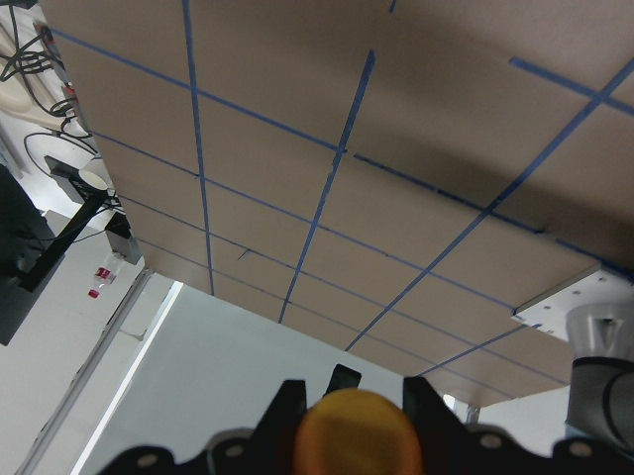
How far away does the point at 110,360 sit from the point where this was shot in feet? A rough figure will do.

8 feet

How far away does the point at 158,379 sit from the point where this was shot in feet? A rough figure will do.

8 feet

How far away does the point at 69,165 sit from the point where this was shot in feet? A rough figure will do.

4 feet

How far away does the point at 314,302 sit from the point where this was shot in feet? A rough figure will do.

4 feet

How far away does the point at 196,98 sit from the point where this was shot in feet? A rough figure will do.

2 feet

How far away does the point at 471,342 sit from the point where this was shot in feet? A rough figure will do.

4 feet

What's the depth of the point at 180,209 in this frame in feet? A rough figure will do.

4 feet

how far away is the point at 69,165 from the point at 158,379
Use feet. A rough figure will do.

5 feet

